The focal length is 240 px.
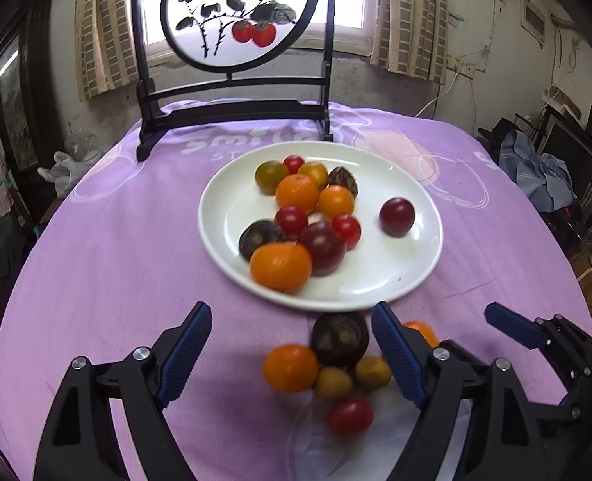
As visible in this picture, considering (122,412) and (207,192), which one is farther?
(207,192)

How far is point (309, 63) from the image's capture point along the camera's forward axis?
2.620ft

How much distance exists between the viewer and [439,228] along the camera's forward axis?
0.703ft

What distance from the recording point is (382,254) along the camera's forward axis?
22.6cm

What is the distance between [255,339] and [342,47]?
3.471ft

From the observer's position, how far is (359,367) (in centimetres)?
14.5

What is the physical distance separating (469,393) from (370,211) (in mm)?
231

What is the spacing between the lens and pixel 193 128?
0.421 metres

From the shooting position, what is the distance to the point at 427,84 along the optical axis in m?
0.811

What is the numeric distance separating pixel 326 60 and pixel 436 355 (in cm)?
42.1

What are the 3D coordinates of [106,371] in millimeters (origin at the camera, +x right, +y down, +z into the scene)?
(-72, 50, 60)

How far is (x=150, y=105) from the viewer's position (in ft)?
1.138

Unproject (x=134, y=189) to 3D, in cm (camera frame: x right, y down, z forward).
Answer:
(-23.2, -7.5, 28.4)

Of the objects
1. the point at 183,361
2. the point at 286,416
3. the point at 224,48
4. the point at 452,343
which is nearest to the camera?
the point at 183,361

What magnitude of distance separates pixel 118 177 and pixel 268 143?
0.864 feet

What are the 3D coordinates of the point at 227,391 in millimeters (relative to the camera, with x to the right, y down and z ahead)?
(-48, 108, 143)

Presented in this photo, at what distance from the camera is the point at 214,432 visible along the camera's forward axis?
12.1 cm

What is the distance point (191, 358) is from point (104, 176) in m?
0.397

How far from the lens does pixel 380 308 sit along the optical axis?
0.351ft

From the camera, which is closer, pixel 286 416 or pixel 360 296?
pixel 286 416

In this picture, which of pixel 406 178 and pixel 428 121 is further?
pixel 428 121

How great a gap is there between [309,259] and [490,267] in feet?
0.779

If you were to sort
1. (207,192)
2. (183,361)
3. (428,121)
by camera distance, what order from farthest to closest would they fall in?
(428,121), (207,192), (183,361)
